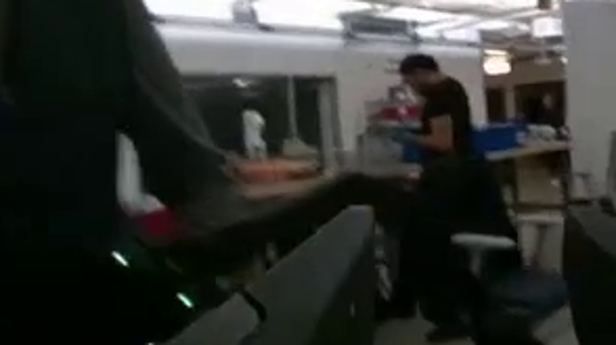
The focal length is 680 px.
Prompt: please estimate depth for the point at 302,308
(in m)
Response: 0.07 m

Prompt: please estimate depth for the point at 430,224
(in m)
Response: 2.87 m

Prompt: please estimate depth for the point at 480,170
(in m)
Response: 3.09 m

Prompt: please estimate depth for the point at 516,251
(in m)
Response: 2.93 m

